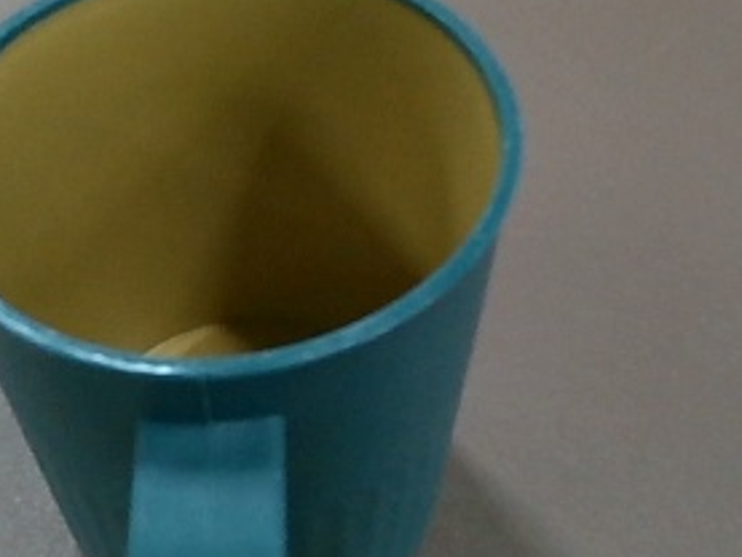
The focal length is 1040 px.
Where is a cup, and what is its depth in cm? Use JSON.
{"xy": [223, 247], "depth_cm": 21.5}
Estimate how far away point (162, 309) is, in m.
0.224
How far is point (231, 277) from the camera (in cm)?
22.3
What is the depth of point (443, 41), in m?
0.155
